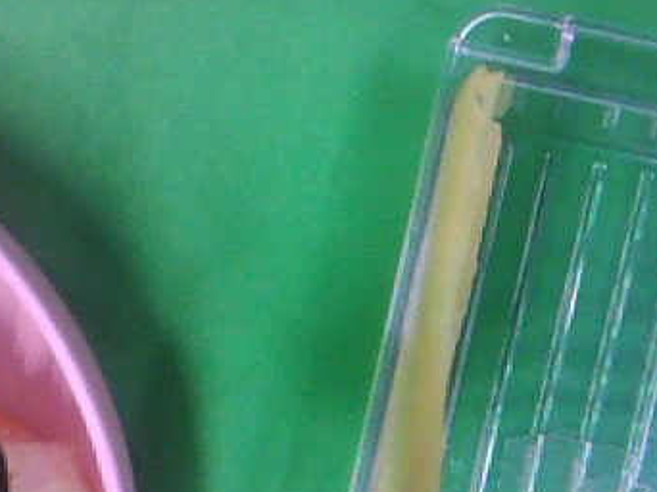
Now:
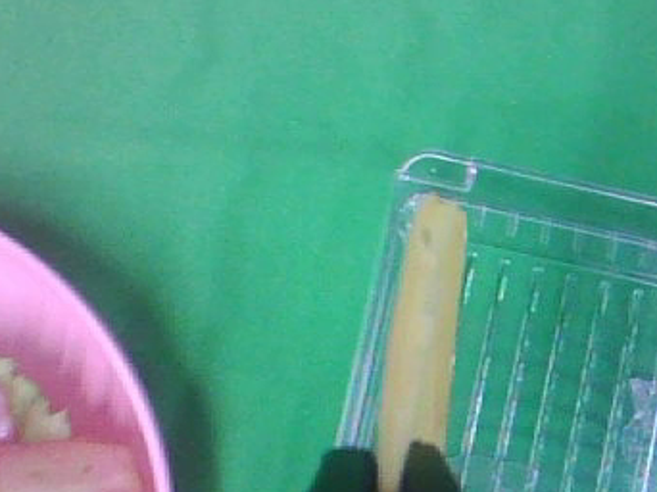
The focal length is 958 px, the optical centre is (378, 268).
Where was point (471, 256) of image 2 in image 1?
[551, 158]
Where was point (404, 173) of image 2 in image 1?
[462, 43]
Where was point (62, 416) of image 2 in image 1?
out of view
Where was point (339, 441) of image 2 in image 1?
[367, 422]
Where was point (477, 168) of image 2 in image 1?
[572, 32]
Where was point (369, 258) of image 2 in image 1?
[408, 164]
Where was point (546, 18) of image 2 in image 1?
out of view
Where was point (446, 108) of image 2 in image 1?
out of view
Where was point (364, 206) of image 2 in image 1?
[399, 90]
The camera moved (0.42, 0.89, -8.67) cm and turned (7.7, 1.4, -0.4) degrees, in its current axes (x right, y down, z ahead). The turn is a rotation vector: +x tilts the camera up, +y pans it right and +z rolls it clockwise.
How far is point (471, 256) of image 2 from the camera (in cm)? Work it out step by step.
In image 1: (551, 158)
Lens distortion: small
Without the rotation = (551, 158) rotated by (-7.7, -1.4, 0.4) degrees = (526, 289)
Shift in x = 526 - 471 = 55 px
Pixels from centre = 526 - 378 = 148 px
Depth = (focal length * move right - pixels from centre * move ahead) / shift = (958 * 0.42 - 148 * (-8.67)) / 55 = (402.36 - (-1283.16)) / 55 = 1685.52 / 55 = 30.6 cm
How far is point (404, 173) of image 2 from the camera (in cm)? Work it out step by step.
In image 1: (462, 43)
Lens distortion: small
Without the rotation = (462, 43) rotated by (-7.7, -1.4, 0.4) degrees = (438, 176)
Shift in x = 438 - 404 = 34 px
Pixels from centre = 438 - 378 = 60 px
Depth = (focal length * move right - pixels from centre * move ahead) / shift = (958 * 0.42 - 60 * (-8.67)) / 34 = (402.36 - (-520.2)) / 34 = 922.56 / 34 = 27.1 cm
